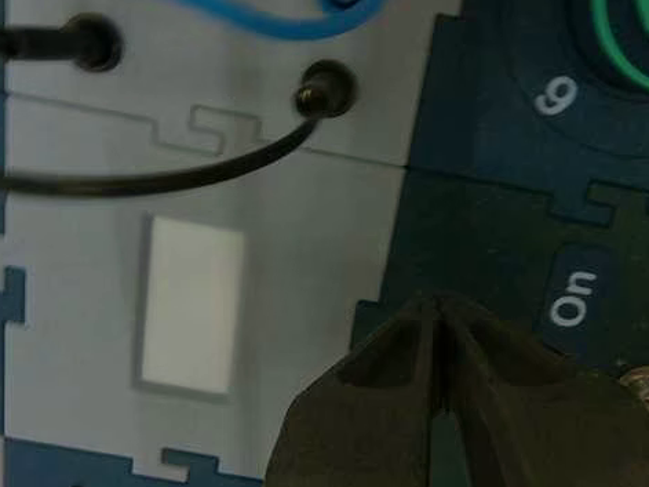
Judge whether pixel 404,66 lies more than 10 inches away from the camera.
no
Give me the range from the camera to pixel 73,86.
around 151 millimetres
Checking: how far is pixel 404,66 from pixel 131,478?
around 142 millimetres
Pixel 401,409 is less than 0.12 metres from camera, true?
yes
